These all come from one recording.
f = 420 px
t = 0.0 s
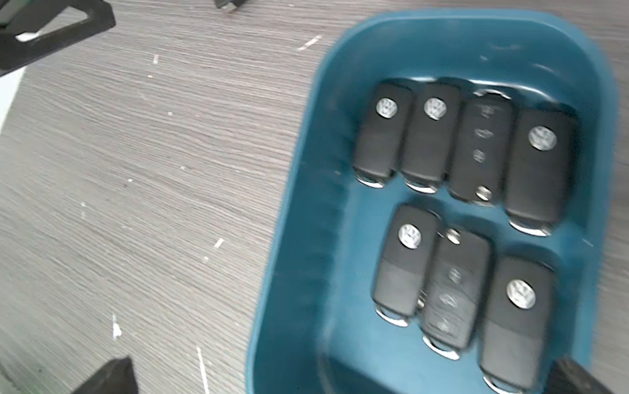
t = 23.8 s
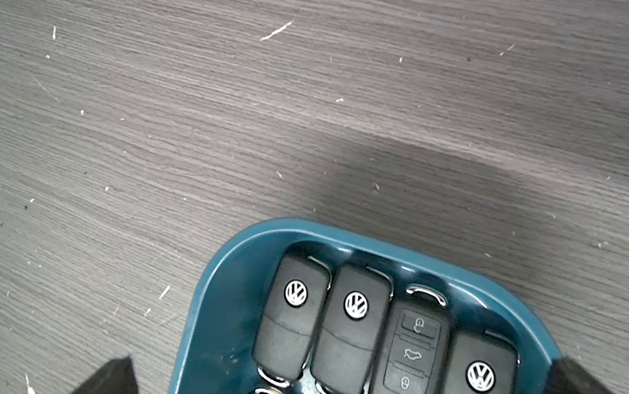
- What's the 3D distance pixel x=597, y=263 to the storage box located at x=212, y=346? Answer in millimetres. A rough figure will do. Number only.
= 196
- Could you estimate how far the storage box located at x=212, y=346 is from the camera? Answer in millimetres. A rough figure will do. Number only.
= 225
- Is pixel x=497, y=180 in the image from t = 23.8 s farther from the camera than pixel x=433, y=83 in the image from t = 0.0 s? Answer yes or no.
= no
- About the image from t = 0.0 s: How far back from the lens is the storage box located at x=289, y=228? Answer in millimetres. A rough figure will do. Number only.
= 266
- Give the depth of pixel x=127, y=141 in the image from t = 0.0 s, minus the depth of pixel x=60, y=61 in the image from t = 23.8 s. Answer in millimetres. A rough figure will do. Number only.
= 124
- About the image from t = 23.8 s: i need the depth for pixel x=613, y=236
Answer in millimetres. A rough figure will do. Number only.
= 202
